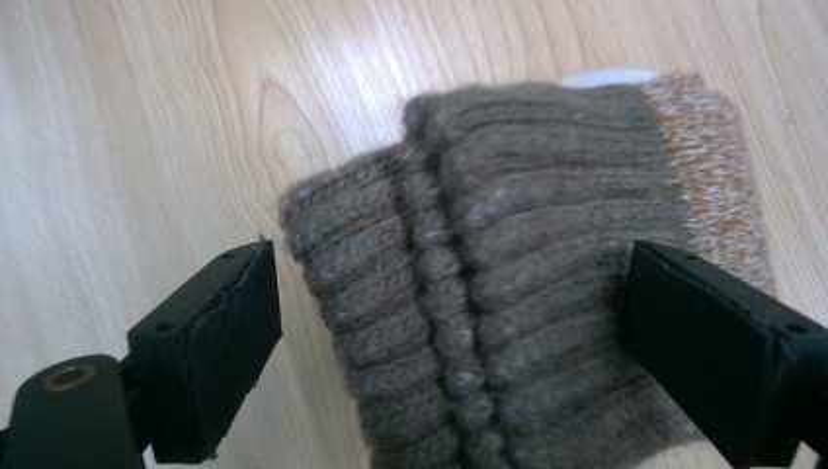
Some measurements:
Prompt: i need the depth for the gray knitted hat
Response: 3.0 inches

